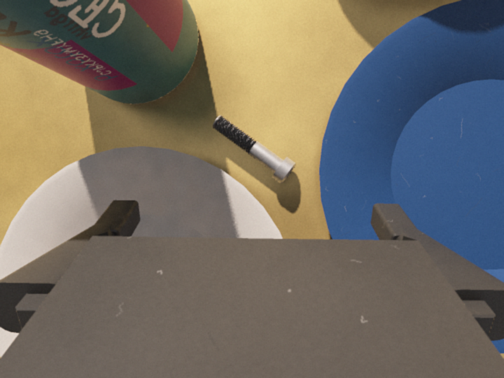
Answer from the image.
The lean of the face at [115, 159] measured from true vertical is 67 degrees.
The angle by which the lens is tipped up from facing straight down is 6 degrees.
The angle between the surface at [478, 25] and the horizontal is 14 degrees.
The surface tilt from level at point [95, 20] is 90 degrees.
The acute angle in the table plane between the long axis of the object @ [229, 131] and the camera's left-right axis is 37 degrees.
